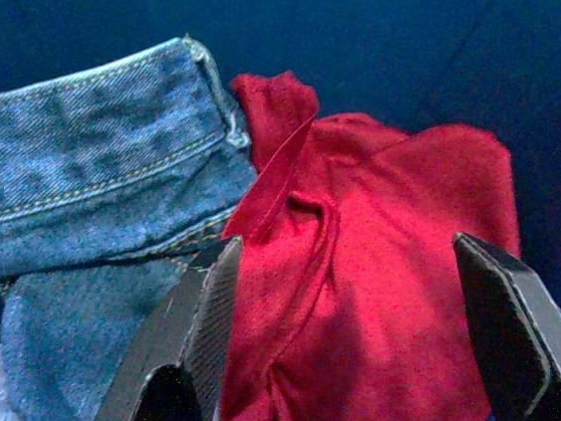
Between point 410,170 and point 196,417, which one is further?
point 410,170

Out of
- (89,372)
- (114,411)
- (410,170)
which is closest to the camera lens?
(114,411)

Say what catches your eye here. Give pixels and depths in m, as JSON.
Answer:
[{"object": "red shirt", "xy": [374, 289], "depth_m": 0.172}]

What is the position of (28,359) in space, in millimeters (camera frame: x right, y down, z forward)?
(-90, 53, 151)

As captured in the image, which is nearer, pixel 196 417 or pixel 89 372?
pixel 196 417

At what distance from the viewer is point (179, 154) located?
17.7 centimetres

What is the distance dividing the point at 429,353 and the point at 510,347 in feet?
0.29

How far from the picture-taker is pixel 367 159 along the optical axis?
210mm

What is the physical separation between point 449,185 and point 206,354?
0.497 feet

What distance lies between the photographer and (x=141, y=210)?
6.83 inches

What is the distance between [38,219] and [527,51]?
0.21 m

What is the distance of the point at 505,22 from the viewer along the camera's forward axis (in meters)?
0.16

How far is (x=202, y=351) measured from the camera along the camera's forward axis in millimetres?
79

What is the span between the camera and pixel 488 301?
87 mm

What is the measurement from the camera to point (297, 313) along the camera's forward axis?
0.17m

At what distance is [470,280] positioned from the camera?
100 mm

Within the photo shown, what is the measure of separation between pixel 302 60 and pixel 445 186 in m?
0.10

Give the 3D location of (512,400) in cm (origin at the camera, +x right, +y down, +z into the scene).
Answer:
(4.4, 3.6, 7.6)
